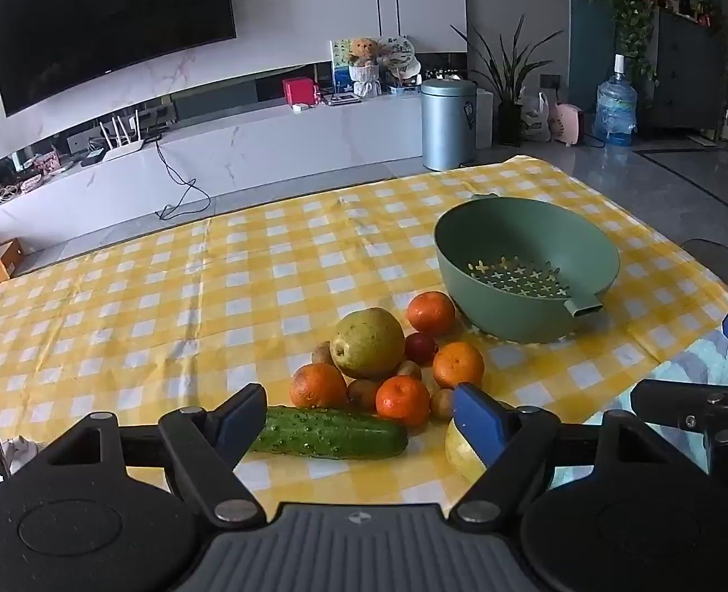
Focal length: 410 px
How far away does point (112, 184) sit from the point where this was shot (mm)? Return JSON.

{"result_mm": 1541}

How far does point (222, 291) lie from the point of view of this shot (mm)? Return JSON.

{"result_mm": 491}

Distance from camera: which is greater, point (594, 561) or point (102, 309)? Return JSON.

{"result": "point (102, 309)"}

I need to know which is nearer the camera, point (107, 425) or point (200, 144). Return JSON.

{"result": "point (107, 425)"}

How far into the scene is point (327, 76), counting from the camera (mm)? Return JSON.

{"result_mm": 1836}

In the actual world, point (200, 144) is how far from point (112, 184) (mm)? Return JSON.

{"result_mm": 446}

